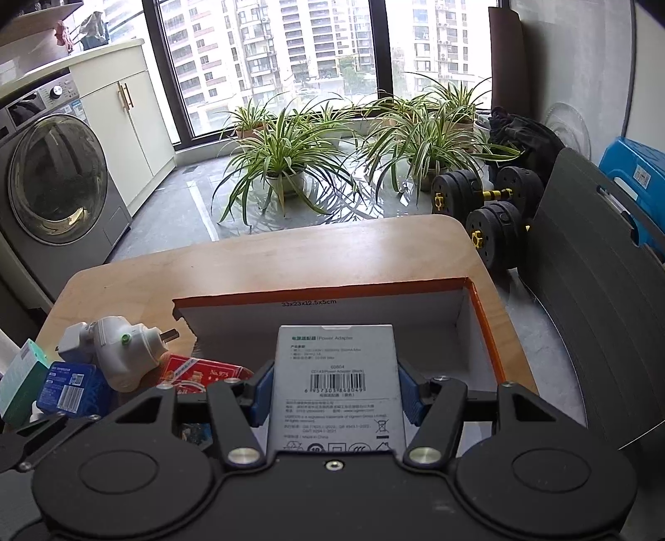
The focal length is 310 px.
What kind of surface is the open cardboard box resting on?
A light wooden tabletop
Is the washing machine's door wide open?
No, the washing machine's door is closed.
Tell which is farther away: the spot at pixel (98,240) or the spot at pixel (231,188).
Farther: the spot at pixel (231,188)
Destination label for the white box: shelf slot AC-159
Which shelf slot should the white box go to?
Shelf slot AC-159
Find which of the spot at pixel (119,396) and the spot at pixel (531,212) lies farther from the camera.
I think the spot at pixel (531,212).
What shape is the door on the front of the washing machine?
Round
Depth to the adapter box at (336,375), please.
It's about 11.6 cm away.
